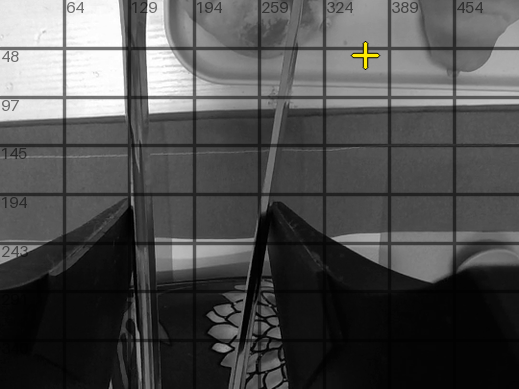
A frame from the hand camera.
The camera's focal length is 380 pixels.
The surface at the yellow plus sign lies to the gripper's right.
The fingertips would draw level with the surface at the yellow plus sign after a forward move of 10.4 centimeters.
